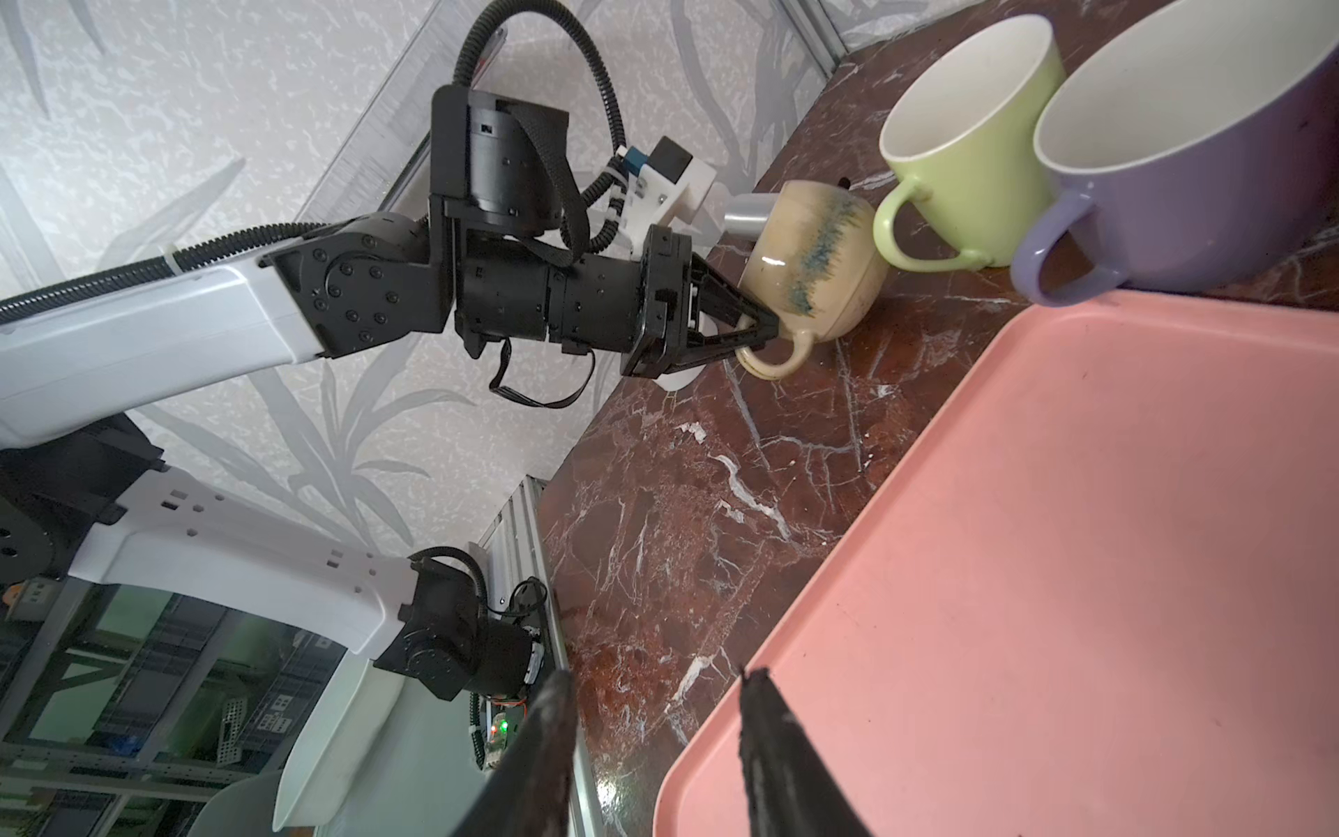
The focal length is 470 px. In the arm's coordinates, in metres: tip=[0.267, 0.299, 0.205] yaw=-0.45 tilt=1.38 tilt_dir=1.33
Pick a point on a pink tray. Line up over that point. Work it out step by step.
Pink tray: at (1053, 652)
Spot straight below the gripper: (995, 822)
Error right in the picture ≈ 0.048 m
Error up in the picture ≈ 0.048 m
Picture right, in the arm's axes = (cos(yaw), sin(yaw)) = (cos(-0.45), sin(-0.45)) = (0.900, -0.435)
Picture up, in the arm's axes = (-sin(yaw), cos(yaw)) = (0.435, 0.900)
Move = error right × picture right + error up × picture up = 0.048 × (0.900, -0.435) + 0.048 × (0.435, 0.900) = (0.064, 0.022) m
Target = tip + move = (0.267, 0.299) + (0.064, 0.022) = (0.331, 0.321) m
Distance to move = √(0.064² + 0.022²) = 0.068 m
Lined up before moving (within 0.02 m)? 0.068 ≥ 0.02, so no
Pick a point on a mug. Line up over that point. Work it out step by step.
Mug: at (983, 146)
Spot straight below the gripper: (995, 822)
Error right in the picture ≈ 0.144 m, after correcting for the viewing angle (in raw pixels, the point is left of the landing spot)
Error up in the picture ≈ 0.225 m
Picture right, in the arm's axes = (cos(yaw), sin(yaw)) = (cos(-0.45), sin(-0.45)) = (0.900, -0.435)
Picture up, in the arm's axes = (-sin(yaw), cos(yaw)) = (0.435, 0.900)
Move = error right × picture right + error up × picture up = 0.144 × (0.900, -0.435) + 0.225 × (0.435, 0.900) = (0.227, 0.140) m
Target = tip + move = (0.267, 0.299) + (0.227, 0.140) = (0.494, 0.439) m
Distance to move = √(0.227² + 0.140²) = 0.267 m
Lined up before moving (within 0.02 m)? 0.267 ≥ 0.02, so no
